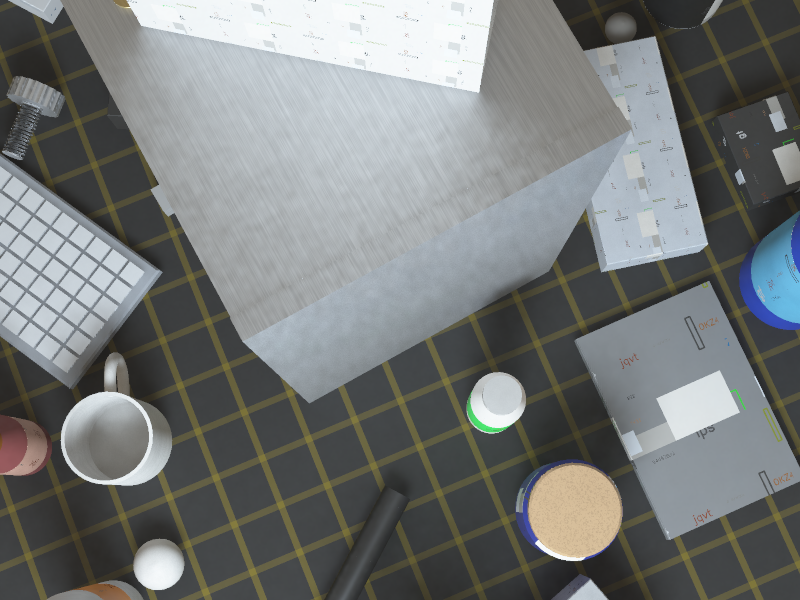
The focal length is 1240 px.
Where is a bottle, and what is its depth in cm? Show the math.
Position in the image: (496, 402)
Endpoints: (476, 383), (514, 421)
Span in pixels = sqrt((514 - 476)**2 + (421 - 383)**2) = 54 px
Physical span ~ 4.3 cm
Distance = focal length * physical span / span in pixels = 1240 * 4.3 / 54 = 98.7 cm
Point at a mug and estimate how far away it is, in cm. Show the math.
Position in the image: (116, 433)
Endpoints: (86, 397), (144, 481)
Span in pixels = sqrt((144 - 86)**2 + (481 - 397)**2) = 102 px
Physical span ~ 8.7 cm
Distance = focal length * physical span / span in pixels = 1240 * 8.7 / 102 = 105.8 cm
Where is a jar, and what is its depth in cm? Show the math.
Position in the image: (569, 509)
Endpoints: (520, 489), (618, 528)
Span in pixels = sqrt((618 - 520)**2 + (528 - 489)**2) = 105 px
Physical span ~ 8.4 cm
Distance = focal length * physical span / span in pixels = 1240 * 8.4 / 105 = 99.2 cm
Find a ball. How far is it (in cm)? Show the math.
Position in the image: (620, 28)
Endpoints: (605, 30), (635, 24)
Span in pixels = sqrt((635 - 605)**2 + (30 - 24)**2) = 31 px
Physical span ~ 2.7 cm
Distance = focal length * physical span / span in pixels = 1240 * 2.7 / 31 = 108.0 cm
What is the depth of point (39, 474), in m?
1.092
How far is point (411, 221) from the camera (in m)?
0.682
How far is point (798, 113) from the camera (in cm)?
113.6
